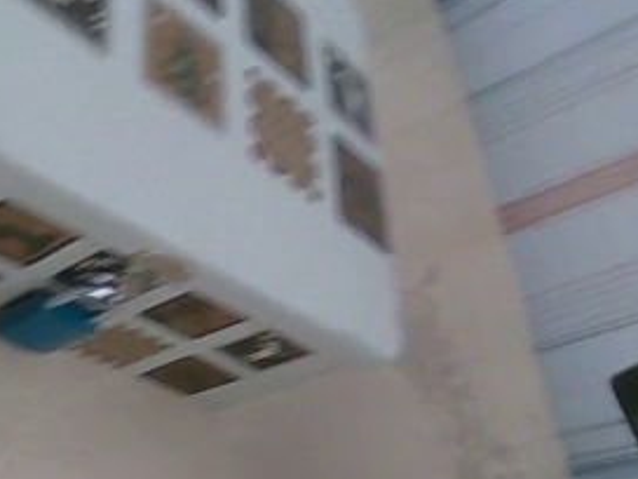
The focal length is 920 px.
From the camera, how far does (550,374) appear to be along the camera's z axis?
0.806m

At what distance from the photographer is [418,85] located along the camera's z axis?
729 mm

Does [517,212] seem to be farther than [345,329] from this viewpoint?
Yes

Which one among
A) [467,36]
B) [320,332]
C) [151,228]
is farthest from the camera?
[467,36]

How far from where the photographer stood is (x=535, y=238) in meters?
0.834

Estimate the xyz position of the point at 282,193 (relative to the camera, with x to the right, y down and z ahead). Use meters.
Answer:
(-0.013, -0.015, 0.312)

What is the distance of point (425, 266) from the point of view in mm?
623

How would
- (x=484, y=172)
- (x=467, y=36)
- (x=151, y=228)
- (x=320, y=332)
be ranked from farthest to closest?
(x=467, y=36) → (x=484, y=172) → (x=320, y=332) → (x=151, y=228)

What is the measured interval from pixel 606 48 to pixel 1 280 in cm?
67.5

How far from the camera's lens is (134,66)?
26.6 cm

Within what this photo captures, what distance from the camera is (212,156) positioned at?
0.284m

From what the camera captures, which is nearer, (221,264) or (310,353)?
(221,264)

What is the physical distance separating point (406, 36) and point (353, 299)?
1.490 ft

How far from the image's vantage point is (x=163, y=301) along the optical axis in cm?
29.0

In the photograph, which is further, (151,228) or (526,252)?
(526,252)

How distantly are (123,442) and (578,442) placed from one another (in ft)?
1.794

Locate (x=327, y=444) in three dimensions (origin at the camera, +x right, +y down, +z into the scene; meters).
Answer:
(0.004, 0.100, 0.444)

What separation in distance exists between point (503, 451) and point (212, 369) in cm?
33.6

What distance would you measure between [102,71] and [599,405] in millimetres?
628

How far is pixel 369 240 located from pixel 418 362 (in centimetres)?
22.1

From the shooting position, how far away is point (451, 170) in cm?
72.5

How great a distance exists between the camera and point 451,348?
610mm

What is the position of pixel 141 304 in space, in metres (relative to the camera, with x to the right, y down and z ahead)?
(-0.057, 0.021, 0.290)
